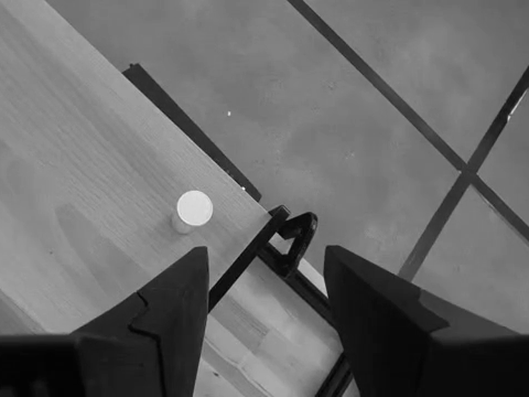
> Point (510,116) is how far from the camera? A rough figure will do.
Approximately 2134 millimetres.
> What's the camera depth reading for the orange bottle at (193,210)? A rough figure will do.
Approximately 256 millimetres.
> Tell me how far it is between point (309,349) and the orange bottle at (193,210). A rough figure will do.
Approximately 322 millimetres.
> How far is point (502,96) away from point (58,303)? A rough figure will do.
Approximately 2516 millimetres.
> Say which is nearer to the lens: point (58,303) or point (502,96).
Point (58,303).
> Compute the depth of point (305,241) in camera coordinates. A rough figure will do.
Approximately 468 millimetres.
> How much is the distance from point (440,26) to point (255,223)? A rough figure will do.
Approximately 2276 millimetres.
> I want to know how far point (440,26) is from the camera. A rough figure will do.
Approximately 2112 millimetres.
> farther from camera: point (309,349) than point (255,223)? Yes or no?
Yes.
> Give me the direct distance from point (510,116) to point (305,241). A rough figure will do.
Approximately 2207 millimetres.
